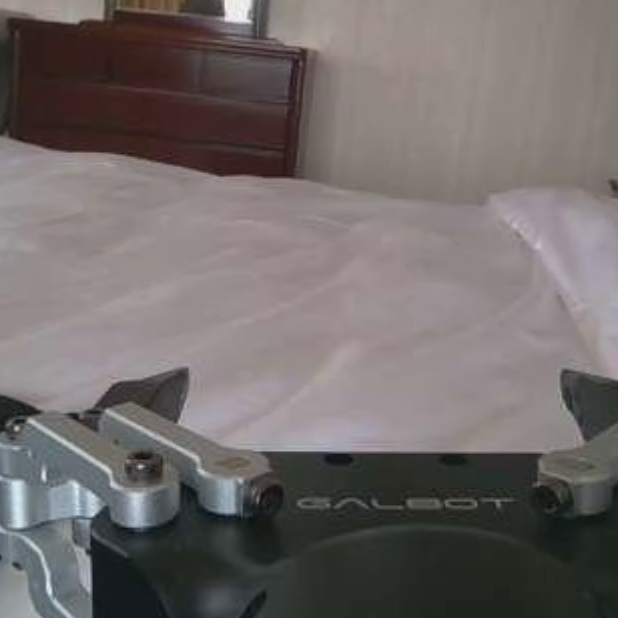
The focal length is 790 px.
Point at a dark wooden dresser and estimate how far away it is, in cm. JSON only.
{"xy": [191, 99], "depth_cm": 306.6}
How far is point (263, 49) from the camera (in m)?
3.025
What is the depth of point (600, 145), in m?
3.511
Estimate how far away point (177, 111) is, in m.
3.074
